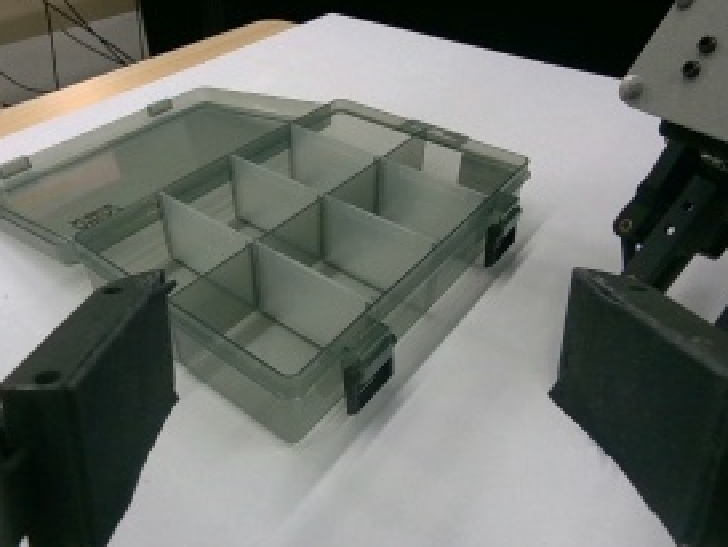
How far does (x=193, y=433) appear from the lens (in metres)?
0.221

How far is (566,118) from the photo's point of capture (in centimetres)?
45.4

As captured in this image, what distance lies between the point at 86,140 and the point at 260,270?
22.6 centimetres

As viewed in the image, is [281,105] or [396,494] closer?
[396,494]

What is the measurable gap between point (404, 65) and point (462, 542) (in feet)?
1.433

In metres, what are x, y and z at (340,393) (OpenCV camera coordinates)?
(-0.010, 0.046, 0.225)

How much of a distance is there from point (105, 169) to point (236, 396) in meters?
0.219

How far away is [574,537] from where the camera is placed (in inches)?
7.93

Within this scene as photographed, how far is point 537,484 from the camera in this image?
21.6cm

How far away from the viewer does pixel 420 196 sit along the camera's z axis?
30.7cm

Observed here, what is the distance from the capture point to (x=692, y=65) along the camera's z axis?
16.1cm

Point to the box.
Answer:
(292, 252)

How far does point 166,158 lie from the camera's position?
0.382 m

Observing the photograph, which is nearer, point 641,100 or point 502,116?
point 641,100

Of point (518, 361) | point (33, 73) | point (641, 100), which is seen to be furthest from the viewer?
point (33, 73)

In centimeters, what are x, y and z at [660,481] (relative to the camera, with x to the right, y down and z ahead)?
(3.9, 2.8, 8.0)

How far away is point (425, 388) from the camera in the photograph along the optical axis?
0.246 m

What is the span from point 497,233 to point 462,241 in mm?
29
